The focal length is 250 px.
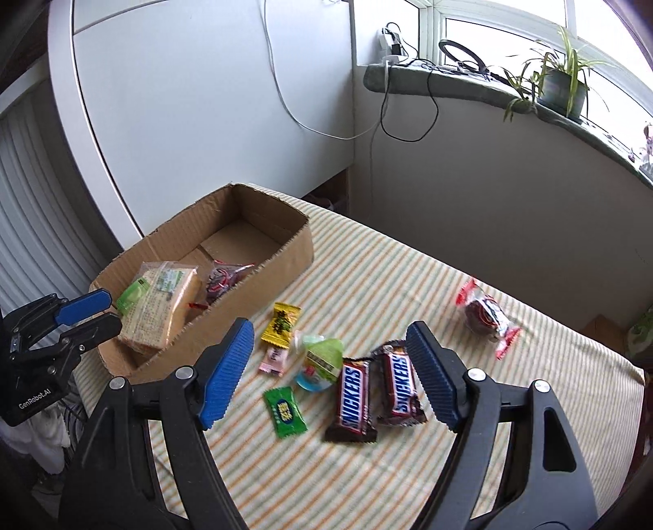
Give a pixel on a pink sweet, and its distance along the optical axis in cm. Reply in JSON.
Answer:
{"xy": [272, 360], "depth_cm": 21.6}

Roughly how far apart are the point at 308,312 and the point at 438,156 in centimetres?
52.3

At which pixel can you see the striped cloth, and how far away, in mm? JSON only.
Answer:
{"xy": [408, 285], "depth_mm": 270}

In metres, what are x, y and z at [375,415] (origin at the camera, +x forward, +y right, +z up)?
(0.170, 0.038, -0.126)

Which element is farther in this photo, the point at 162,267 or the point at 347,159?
the point at 347,159

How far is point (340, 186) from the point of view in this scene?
0.824 m

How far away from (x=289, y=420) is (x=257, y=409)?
0.031 m

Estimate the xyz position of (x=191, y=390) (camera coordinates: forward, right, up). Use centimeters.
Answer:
(6.3, -4.4, -4.3)

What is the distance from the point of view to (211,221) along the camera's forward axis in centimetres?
33.5

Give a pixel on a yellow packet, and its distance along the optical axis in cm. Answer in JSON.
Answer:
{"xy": [282, 321], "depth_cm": 23.8}

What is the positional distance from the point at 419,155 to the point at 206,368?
65.9 centimetres

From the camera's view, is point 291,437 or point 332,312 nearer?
point 291,437

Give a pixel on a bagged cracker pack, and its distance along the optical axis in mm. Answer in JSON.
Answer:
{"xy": [159, 306], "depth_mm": 211}

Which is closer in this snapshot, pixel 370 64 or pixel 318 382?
pixel 318 382

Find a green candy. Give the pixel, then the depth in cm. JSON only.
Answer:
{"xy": [284, 412], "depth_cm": 18.0}

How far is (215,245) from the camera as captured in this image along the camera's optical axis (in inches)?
12.90

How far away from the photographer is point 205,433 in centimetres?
16.4

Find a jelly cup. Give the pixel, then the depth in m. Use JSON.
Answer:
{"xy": [320, 362], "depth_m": 0.197}

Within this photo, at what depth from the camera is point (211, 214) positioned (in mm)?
332

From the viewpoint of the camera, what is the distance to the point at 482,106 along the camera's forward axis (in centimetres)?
40.5

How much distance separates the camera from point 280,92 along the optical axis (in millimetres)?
427

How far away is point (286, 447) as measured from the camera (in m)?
0.161

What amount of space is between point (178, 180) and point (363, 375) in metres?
0.393
